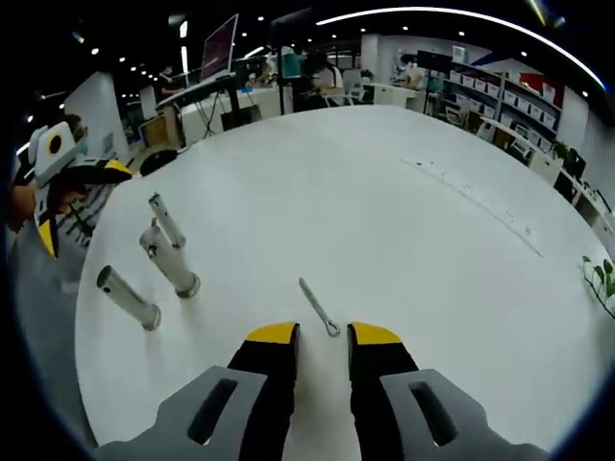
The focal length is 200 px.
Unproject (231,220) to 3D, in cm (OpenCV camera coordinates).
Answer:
(-9.5, -1.6, 21.1)

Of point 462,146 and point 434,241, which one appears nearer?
point 434,241

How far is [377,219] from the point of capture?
8.12 inches

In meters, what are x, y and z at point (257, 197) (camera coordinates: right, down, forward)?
(-0.074, -0.046, 0.242)

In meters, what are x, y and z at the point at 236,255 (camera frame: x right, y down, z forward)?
(-0.073, 0.019, 0.176)

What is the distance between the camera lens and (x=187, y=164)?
1.139ft

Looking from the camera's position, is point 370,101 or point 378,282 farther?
point 370,101

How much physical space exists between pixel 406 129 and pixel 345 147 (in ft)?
0.902

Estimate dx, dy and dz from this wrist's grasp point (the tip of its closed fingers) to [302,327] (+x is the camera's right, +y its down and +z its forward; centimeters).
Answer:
(-1.4, 0.2, 0.4)

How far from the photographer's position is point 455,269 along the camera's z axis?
0.156 metres

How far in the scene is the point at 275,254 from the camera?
177 millimetres

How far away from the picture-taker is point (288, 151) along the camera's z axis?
1.130 feet

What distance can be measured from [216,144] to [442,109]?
184.87 inches

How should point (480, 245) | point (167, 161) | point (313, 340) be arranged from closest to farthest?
point (313, 340)
point (480, 245)
point (167, 161)

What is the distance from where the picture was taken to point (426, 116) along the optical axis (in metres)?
0.683

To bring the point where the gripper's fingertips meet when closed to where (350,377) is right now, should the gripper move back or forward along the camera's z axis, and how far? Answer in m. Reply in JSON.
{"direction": "back", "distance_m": 0.027}

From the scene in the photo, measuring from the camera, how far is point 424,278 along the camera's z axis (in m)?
0.153

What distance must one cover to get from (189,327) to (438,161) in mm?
444

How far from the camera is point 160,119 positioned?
9.158ft

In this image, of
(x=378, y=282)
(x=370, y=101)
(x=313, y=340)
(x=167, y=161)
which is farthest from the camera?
(x=370, y=101)

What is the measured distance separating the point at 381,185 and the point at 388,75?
5.565 metres

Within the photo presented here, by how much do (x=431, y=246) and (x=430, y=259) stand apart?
0.018 metres

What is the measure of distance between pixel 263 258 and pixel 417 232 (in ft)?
0.499

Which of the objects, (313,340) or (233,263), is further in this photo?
(233,263)

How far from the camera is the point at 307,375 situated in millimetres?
105

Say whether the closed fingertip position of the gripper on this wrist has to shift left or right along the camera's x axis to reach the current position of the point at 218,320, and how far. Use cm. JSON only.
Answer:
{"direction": "left", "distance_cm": 7.8}

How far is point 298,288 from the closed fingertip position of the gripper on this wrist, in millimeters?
38
